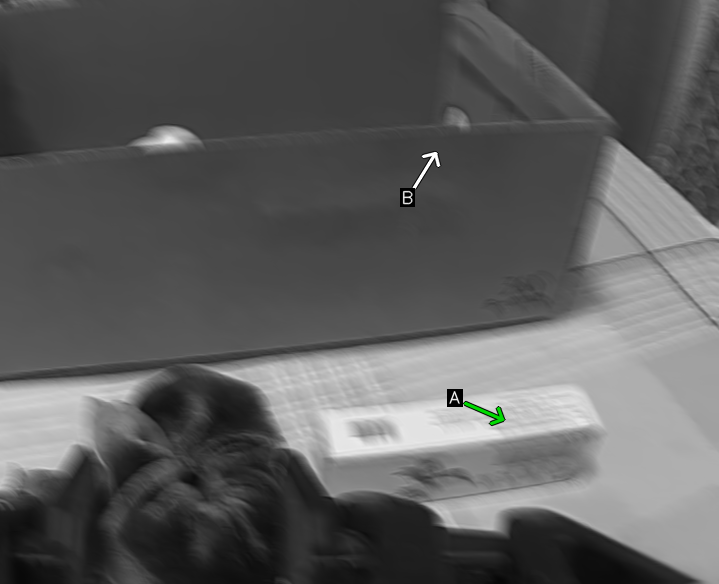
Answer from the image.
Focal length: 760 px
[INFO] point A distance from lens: 32.8 centimetres
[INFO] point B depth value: 33.8 centimetres
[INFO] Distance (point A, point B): 12.1 centimetres
